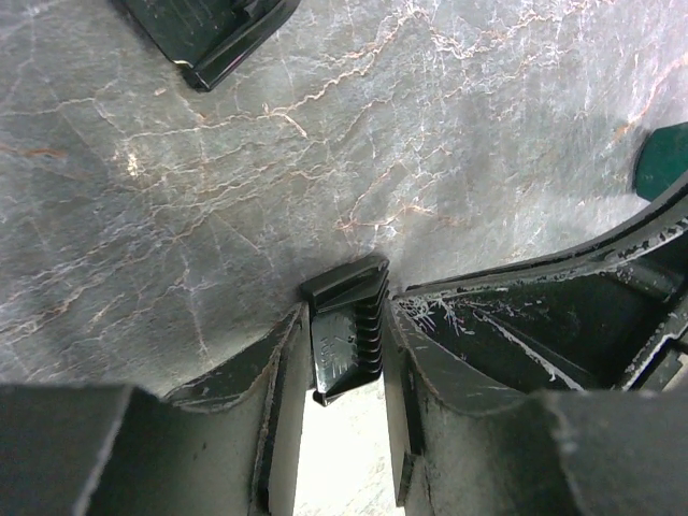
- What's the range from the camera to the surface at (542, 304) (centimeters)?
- about 13.9 centimeters
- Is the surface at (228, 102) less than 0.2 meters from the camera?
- yes
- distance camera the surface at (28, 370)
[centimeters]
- about 10.0 centimeters
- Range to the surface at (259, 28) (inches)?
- about 4.1 inches
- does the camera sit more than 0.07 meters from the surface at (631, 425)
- no
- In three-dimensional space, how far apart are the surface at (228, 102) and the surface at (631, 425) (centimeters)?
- about 11.3 centimeters
